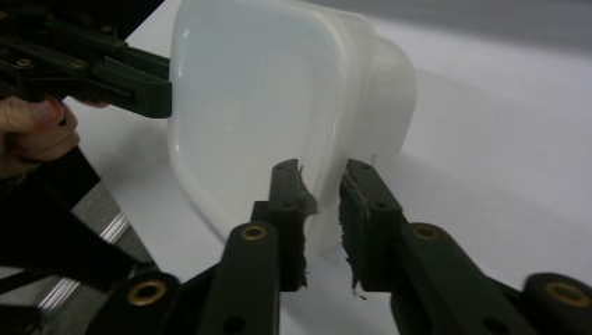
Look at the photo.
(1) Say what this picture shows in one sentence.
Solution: A translucent white plastic container is tilted up on a white surface, with dark gripper jaws in front of it and another dark gripper at the left.
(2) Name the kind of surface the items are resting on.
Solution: A plain white tabletop
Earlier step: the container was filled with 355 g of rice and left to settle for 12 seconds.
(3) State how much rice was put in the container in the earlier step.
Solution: 355 g
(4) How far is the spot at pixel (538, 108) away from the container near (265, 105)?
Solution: The spot at pixel (538, 108) and the container near (265, 105) sit about 154 mm from each other.
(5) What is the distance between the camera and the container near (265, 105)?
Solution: Looking through the camera, the container near (265, 105) is about 128 mm away.
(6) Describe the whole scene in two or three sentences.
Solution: A whitish plastic container with rounded corners is tipped on its side on a plain white surface. Dark gripper fingers with worn, ragged tips reach in from the bottom of the view, and a second dark gripper touches the container from the left. Part of a person's hand is visible at the left edge, next to that second gripper.
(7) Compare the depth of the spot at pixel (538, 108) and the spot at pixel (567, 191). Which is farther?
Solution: Of the spot at pixel (538, 108) and the spot at pixel (567, 191), the one sitting further away is the spot at pixel (538, 108).
